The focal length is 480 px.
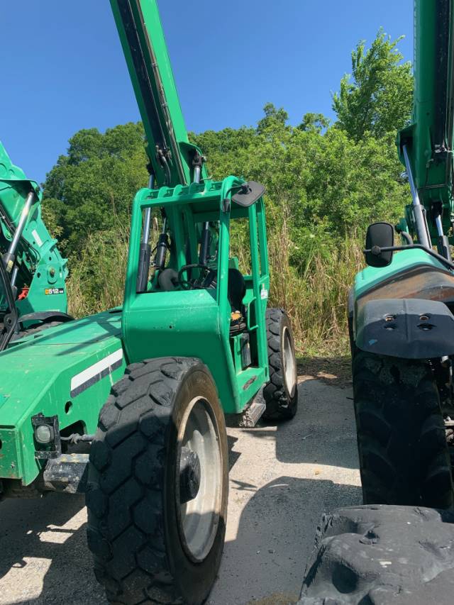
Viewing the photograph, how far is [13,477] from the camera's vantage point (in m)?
2.39

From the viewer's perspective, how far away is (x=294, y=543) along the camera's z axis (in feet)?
9.89

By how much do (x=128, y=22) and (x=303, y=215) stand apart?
28.5 feet

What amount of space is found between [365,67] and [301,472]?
23937mm

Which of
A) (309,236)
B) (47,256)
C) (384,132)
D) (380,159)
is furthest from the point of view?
(384,132)

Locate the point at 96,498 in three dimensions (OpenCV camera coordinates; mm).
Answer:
(-595, 893, 2195)

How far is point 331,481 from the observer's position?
12.3ft

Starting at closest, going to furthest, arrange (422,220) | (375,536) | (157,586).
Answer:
1. (375,536)
2. (157,586)
3. (422,220)

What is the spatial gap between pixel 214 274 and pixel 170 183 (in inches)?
52.4

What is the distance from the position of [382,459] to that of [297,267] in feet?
24.9

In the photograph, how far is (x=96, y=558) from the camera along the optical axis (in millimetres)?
2207

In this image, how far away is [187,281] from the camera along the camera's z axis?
13.8 ft

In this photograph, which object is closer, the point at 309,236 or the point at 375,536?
the point at 375,536

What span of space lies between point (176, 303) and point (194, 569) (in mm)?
1622

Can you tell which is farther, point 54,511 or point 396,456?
point 54,511

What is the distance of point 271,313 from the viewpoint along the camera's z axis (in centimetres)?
554

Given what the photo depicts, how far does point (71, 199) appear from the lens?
3356cm

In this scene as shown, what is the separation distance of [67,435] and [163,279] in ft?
5.01

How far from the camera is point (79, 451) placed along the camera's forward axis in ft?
15.2

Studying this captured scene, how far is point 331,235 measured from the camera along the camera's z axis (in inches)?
447

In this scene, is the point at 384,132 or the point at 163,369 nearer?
the point at 163,369

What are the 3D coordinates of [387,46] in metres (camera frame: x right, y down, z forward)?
(7.30, -11.63, 21.94)

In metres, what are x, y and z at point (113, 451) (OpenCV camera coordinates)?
(-0.53, 0.69, 2.25)
